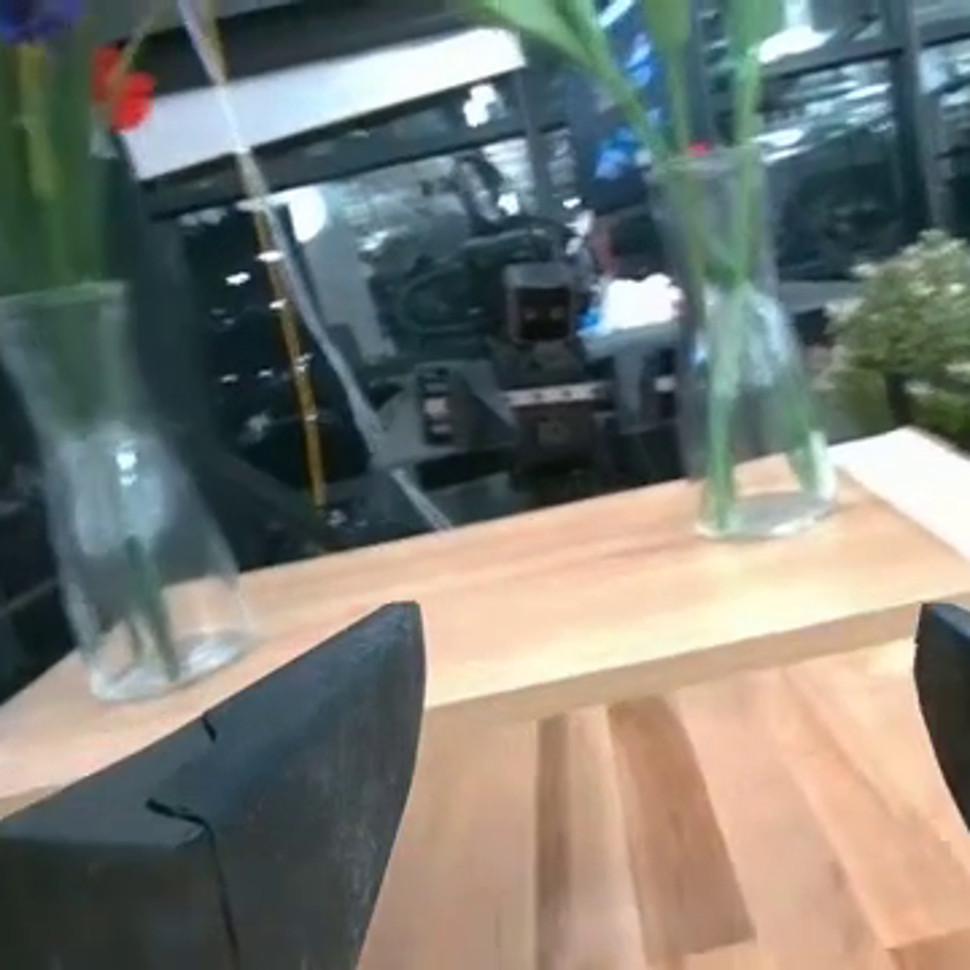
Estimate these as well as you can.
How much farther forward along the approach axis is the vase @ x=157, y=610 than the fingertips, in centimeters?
The vase @ x=157, y=610: 17.8 centimeters.
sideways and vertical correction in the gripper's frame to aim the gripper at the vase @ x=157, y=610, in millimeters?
It's 170 millimeters to the left and 94 millimeters down.
